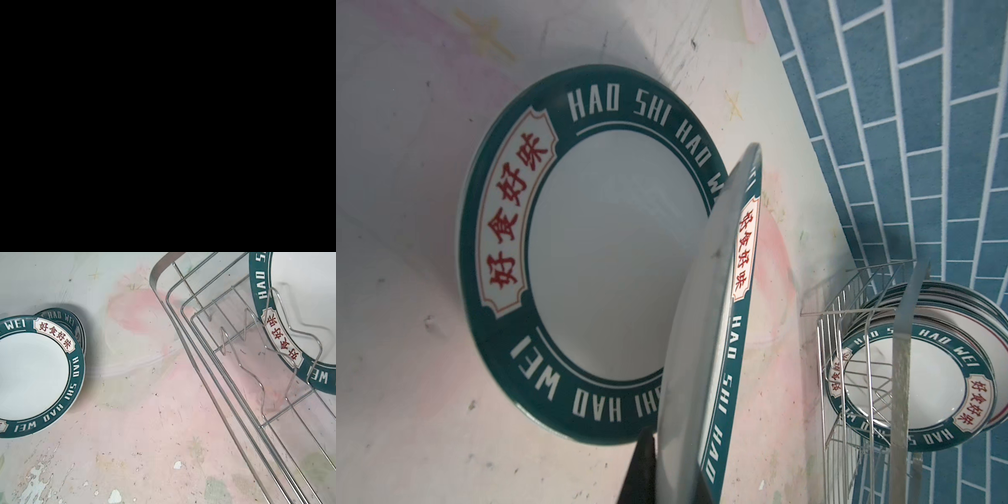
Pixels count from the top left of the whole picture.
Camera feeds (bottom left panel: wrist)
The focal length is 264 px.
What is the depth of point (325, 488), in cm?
28.8
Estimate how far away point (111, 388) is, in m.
0.416
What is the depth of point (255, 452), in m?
0.322
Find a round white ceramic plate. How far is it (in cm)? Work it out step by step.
Pixel: (22, 369)
Edges: (7, 317), (33, 433)
Span in pixels = √((33 − 7)² + (433 − 317)²) = 119 px
Real span ≈ 17.5 cm
Depth = focal length × real span / span in pixels = 264 × 17.5 / 119 = 38.8 cm
